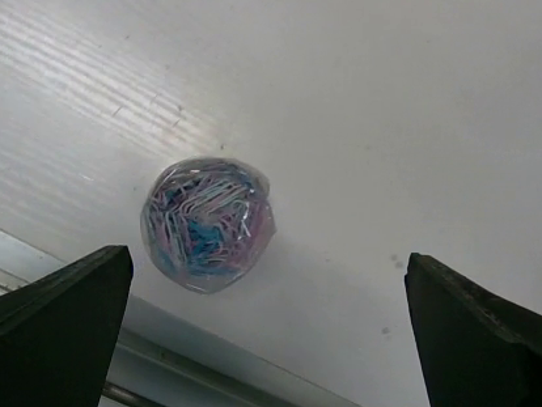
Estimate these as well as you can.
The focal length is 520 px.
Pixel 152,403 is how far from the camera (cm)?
27.8 cm.
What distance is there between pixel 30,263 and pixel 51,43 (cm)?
10.8 cm.
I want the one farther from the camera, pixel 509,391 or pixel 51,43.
Pixel 51,43.
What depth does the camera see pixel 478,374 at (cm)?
9.3 cm.
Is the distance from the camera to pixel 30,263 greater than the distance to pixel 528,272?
No.
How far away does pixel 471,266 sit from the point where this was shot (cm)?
30.2 cm.
